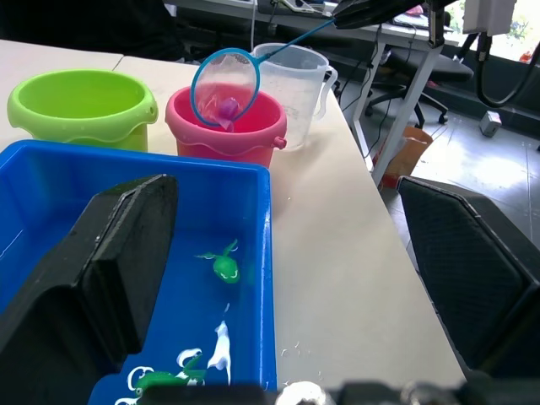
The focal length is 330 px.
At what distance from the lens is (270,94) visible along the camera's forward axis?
388 millimetres

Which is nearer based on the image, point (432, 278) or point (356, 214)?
point (432, 278)

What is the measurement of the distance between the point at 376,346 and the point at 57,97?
14.03 inches

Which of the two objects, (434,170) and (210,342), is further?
(434,170)

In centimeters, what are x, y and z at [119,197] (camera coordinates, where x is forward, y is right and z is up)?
(7.1, -3.3, 0.1)

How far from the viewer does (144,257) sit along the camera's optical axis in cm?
7.0

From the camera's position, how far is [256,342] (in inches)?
6.46

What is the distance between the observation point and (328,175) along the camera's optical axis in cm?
41.9

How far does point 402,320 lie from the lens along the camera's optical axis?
10.35 inches

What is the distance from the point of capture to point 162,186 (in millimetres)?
85

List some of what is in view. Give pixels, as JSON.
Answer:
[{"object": "clear cup", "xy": [291, 78]}]

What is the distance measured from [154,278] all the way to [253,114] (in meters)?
0.292

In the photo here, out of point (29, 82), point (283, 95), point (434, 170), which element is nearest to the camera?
point (29, 82)

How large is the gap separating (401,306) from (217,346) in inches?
6.14

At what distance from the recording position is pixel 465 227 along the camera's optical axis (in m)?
0.069

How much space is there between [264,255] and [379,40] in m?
1.045

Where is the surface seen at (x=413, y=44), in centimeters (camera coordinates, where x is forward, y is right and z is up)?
(103.1, 45.2, 49.5)

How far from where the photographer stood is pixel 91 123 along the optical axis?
251 mm
